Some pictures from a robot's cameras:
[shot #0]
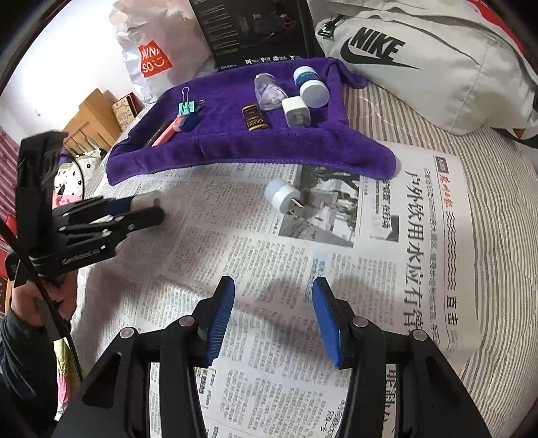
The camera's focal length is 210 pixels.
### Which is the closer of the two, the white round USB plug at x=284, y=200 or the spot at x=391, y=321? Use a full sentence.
Looking at the white round USB plug at x=284, y=200 and the spot at x=391, y=321, what sits nearer the lens is the spot at x=391, y=321.

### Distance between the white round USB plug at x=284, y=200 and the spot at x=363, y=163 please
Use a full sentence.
In the real scene, the white round USB plug at x=284, y=200 and the spot at x=363, y=163 are separated by 7.8 centimetres, point to point.

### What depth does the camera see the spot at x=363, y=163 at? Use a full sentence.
The camera is separated from the spot at x=363, y=163 by 16.1 centimetres.

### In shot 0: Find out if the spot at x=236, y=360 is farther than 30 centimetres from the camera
Nope

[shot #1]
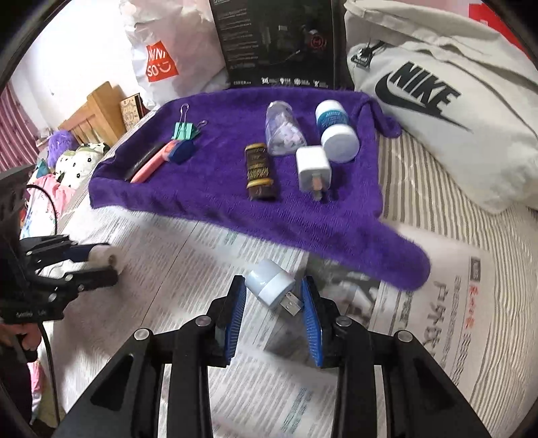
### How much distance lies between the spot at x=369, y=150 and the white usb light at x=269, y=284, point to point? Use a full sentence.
As the crow flies, the spot at x=369, y=150 to the white usb light at x=269, y=284 is 13.3 centimetres.

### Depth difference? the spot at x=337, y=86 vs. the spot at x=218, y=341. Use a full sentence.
The camera's distance to the spot at x=337, y=86 is greater than its distance to the spot at x=218, y=341 by 21.5 centimetres.

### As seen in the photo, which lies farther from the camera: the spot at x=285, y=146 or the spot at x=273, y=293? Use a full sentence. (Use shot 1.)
Given the spot at x=285, y=146 and the spot at x=273, y=293, the farther one from the lens is the spot at x=285, y=146.

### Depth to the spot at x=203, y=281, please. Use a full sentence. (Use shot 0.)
The distance between the lens and the spot at x=203, y=281 is 15.9 centimetres.

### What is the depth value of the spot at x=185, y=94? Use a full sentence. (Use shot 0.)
The spot at x=185, y=94 sits 31.9 centimetres from the camera.

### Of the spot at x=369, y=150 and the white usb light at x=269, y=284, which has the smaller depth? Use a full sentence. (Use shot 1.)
In the comparison between the spot at x=369, y=150 and the white usb light at x=269, y=284, the closer to the camera is the white usb light at x=269, y=284.

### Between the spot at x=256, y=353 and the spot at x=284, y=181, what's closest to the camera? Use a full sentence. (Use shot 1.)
For the spot at x=256, y=353 versus the spot at x=284, y=181, closer to the camera is the spot at x=256, y=353.

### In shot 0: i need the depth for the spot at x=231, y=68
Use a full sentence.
The estimated depth of the spot at x=231, y=68 from the camera is 36.1 centimetres.

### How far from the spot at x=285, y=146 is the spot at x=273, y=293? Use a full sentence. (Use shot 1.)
A straight line from the spot at x=273, y=293 to the spot at x=285, y=146 would be 14.6 centimetres long.

